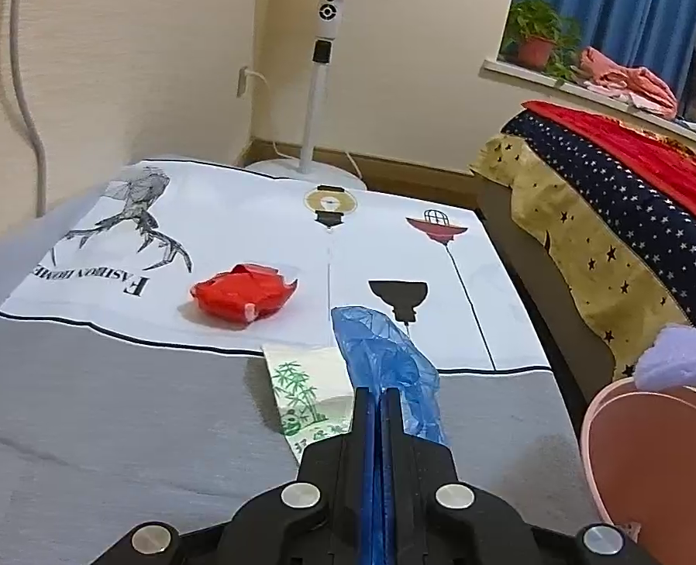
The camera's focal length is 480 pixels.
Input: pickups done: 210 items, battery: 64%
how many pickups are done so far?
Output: 210 items
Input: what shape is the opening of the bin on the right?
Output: It looks round.
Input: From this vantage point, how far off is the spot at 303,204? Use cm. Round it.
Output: 56 centimetres
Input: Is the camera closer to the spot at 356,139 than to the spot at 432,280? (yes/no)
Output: no
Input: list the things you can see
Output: A gripper, a blue plastic bag, a red crumpled item, a packet with green print, a printed cloth, a pink bin, a white stand, a potted plant and some folded fabrics.
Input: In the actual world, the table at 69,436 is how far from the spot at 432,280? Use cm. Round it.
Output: 35 centimetres
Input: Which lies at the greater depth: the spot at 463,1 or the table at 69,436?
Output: the spot at 463,1
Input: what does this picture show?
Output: A gripper is holding a blue plastic bag over a cloth-covered surface, with a red crumpled item and a green-printed packet nearby, in what looks like a bedroom.
